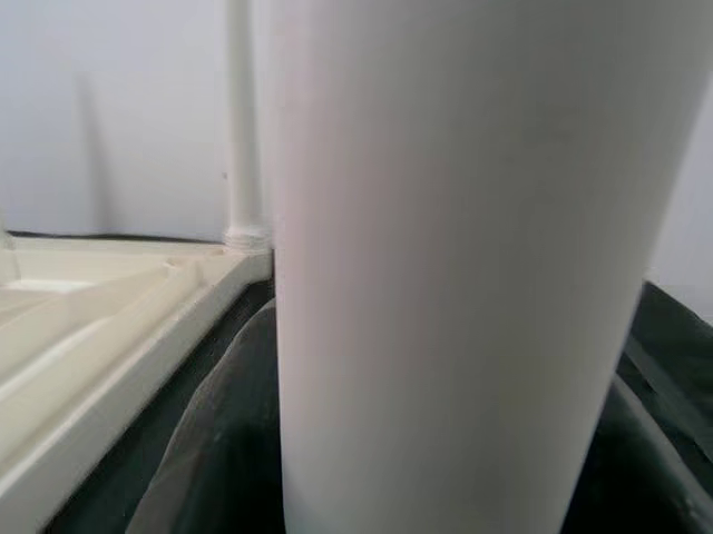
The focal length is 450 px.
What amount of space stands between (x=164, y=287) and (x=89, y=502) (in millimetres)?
258

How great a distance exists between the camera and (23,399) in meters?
0.257

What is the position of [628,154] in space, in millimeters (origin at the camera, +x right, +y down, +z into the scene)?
(29, -11, 47)

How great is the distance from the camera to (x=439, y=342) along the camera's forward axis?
5.2 cm

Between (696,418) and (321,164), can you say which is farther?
(696,418)

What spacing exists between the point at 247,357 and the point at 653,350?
0.408 metres

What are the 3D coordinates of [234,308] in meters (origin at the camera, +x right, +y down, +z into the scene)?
(-0.118, 0.046, 0.432)

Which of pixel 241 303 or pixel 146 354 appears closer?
pixel 146 354

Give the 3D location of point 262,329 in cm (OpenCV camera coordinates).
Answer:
(-1.5, 1.1, 7.2)

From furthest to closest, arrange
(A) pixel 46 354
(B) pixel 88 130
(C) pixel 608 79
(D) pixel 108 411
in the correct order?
(B) pixel 88 130
(A) pixel 46 354
(D) pixel 108 411
(C) pixel 608 79

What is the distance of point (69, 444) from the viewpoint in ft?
0.722

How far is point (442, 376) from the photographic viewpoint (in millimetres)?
54

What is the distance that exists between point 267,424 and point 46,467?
0.209 meters

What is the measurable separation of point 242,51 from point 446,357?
48.7cm

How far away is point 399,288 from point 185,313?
34.5cm

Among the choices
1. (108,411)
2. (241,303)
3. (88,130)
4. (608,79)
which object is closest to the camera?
(608,79)

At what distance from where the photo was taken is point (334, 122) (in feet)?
0.161

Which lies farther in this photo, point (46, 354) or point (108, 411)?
point (46, 354)

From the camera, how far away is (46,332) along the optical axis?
0.360m

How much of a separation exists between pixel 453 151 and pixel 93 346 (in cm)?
34.4

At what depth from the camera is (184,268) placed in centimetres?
47.9

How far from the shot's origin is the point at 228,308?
0.432 meters

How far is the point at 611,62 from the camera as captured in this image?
4.3 cm
